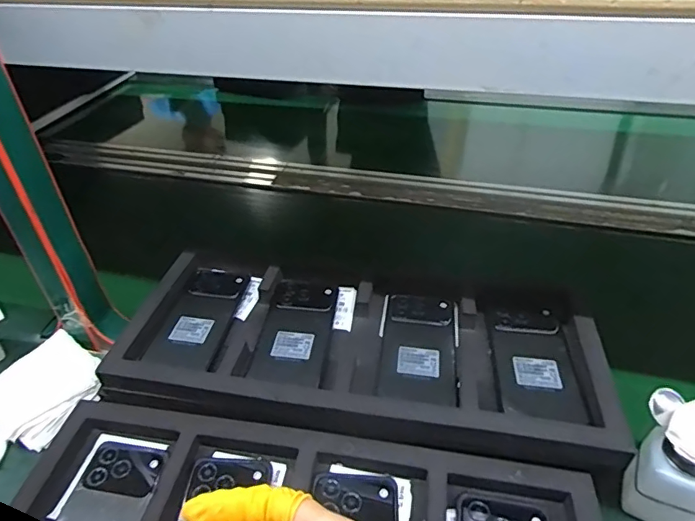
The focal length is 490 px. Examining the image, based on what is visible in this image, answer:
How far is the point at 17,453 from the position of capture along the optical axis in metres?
0.50

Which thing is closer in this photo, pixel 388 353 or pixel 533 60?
pixel 533 60

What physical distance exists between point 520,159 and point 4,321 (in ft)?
6.86

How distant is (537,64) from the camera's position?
32.9 centimetres

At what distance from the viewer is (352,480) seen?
17.41 inches

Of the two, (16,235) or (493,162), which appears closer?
(16,235)

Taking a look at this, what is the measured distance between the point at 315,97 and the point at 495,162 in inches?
47.42

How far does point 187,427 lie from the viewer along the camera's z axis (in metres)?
0.46

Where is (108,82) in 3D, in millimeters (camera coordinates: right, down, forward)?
(-672, -501, 1349)

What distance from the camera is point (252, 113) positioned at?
141.4 cm

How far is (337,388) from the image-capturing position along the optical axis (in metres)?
0.46

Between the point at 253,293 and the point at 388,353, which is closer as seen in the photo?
the point at 388,353

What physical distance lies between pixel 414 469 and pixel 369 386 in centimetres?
8.2

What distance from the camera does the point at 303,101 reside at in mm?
1340

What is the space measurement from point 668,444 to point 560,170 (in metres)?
2.09

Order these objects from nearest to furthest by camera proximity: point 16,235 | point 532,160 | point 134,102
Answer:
point 16,235 → point 134,102 → point 532,160

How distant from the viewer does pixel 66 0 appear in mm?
375

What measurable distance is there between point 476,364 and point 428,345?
5.1 centimetres

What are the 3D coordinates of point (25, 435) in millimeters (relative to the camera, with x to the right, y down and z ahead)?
(-339, 185, 501)

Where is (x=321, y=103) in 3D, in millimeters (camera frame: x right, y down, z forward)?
(-74, -433, 1356)

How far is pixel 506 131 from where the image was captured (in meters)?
2.20

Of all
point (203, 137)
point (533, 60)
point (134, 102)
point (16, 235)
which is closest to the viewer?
point (533, 60)

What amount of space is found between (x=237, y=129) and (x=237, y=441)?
115.7 centimetres
